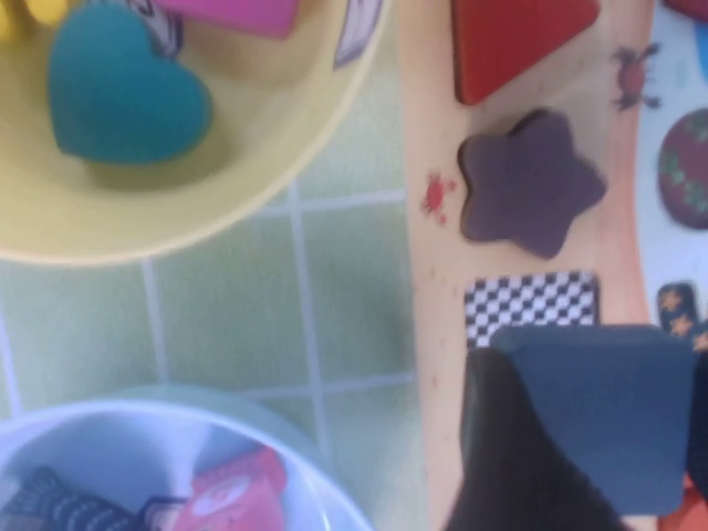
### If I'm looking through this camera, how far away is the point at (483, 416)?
8.7 cm

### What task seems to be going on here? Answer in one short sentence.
Small shaped pieces seem to be getting picked up and sorted.

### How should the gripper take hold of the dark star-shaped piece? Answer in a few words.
Gently, across its sides

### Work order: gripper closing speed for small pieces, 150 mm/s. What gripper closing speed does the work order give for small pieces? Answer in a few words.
150 mm/s

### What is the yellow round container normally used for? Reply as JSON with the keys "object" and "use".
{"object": "yellow bowl", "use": "holding food or small items"}

